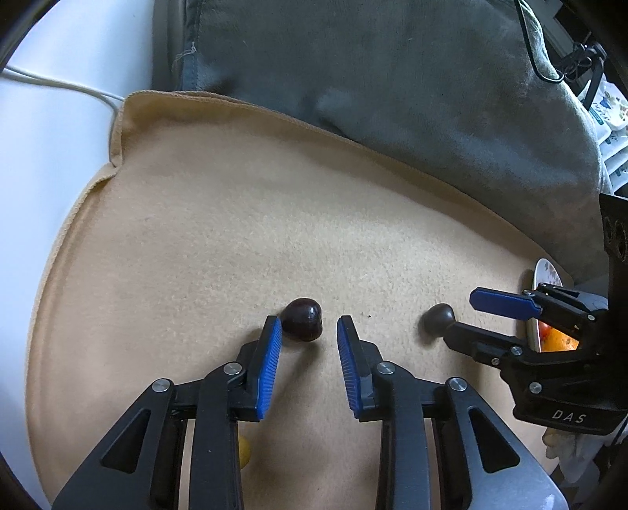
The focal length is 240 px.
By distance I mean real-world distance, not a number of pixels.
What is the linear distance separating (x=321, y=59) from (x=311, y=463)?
304 mm

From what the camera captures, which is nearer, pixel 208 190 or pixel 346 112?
pixel 208 190

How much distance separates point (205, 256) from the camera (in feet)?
0.46

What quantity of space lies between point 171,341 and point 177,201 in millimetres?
97

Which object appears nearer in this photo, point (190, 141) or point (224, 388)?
point (224, 388)

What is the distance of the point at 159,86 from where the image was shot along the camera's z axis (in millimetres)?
150

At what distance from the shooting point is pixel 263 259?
0.15m

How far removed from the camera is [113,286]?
0.12 meters

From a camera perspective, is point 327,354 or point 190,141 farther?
point 190,141

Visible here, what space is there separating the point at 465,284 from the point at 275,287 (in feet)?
0.58

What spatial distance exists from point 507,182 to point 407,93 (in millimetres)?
162

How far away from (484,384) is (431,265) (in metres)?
0.13

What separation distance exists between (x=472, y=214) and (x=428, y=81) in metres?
0.16

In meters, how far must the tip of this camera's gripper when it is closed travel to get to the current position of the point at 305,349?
0.02

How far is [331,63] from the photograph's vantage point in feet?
0.51

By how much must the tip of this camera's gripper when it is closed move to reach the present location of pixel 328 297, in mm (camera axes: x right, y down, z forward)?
(12, -10, 24)

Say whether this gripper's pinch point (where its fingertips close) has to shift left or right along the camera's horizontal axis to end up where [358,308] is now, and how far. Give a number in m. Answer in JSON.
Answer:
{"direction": "right", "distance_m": 0.033}

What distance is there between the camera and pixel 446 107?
0.501 feet

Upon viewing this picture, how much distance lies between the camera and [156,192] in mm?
146

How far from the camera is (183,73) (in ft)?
0.48

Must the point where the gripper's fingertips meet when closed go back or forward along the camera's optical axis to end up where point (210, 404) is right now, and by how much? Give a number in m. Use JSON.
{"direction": "back", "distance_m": 0.075}

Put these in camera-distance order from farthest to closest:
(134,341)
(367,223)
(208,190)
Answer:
(367,223), (208,190), (134,341)

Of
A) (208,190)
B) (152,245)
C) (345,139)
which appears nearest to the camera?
(152,245)

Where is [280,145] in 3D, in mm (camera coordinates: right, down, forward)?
(-26, -100, 190)

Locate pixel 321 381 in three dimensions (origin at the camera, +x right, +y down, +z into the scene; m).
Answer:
(0.007, 0.074, 0.132)

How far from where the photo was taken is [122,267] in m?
0.12

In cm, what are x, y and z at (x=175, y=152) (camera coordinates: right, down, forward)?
(-11.3, -9.0, 16.1)
